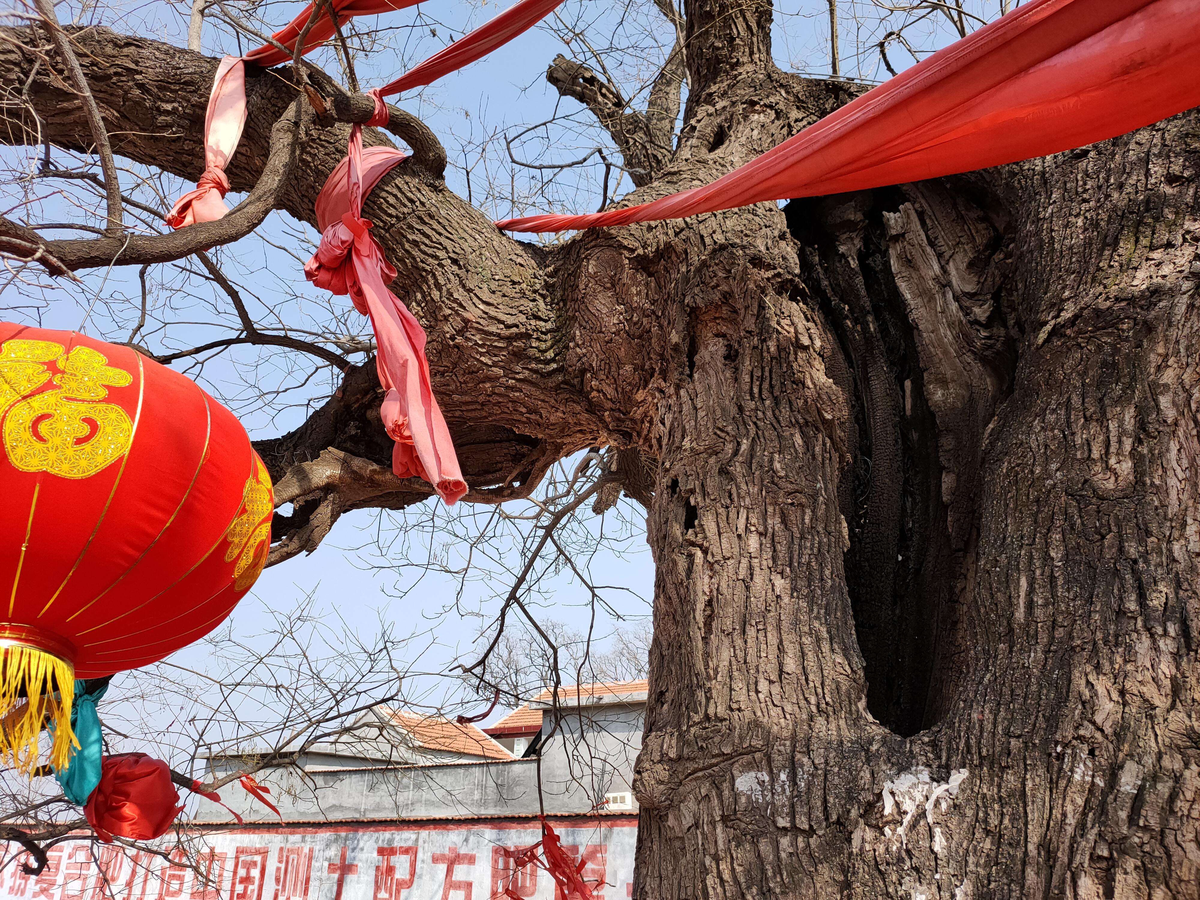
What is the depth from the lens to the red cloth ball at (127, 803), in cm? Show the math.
Edges: (83, 809), (182, 809)
Actual span across the line of sight ~ 28.5 cm
Apparent span = 182 - 83 = 99 px
Focal length ~ 930 px
Depth = focal length * actual span / apparent span = 930 * 28.5 / 99 = 267.7 cm
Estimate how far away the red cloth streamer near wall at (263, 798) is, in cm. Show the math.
Edges: (239, 778), (283, 819)
Actual span across the line of sight ~ 25.9 cm
Apparent span = sqrt((283 - 239)**2 + (819 - 778)**2) = 60 px
Depth = focal length * actual span / apparent span = 930 * 25.9 / 60 = 401.4 cm
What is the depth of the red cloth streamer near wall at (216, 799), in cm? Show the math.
Edges: (191, 785), (242, 819)
Actual span across the line of sight ~ 23.9 cm
Apparent span = sqrt((242 - 191)**2 + (819 - 785)**2) = 61 px
Depth = focal length * actual span / apparent span = 930 * 23.9 / 61 = 364.4 cm
